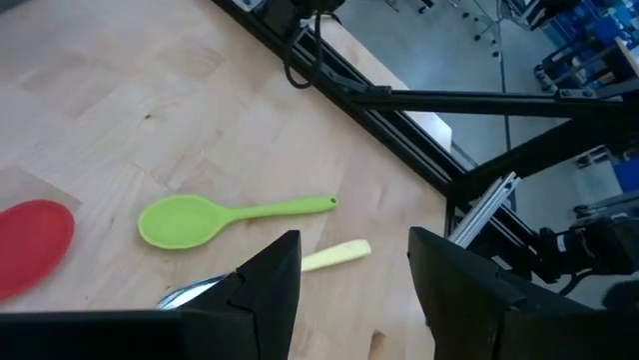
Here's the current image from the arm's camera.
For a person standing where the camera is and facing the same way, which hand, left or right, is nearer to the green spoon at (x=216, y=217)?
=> Left.
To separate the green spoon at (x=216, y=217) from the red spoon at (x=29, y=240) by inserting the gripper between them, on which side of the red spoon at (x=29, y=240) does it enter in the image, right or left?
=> Right.
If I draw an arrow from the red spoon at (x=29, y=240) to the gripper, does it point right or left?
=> Right.
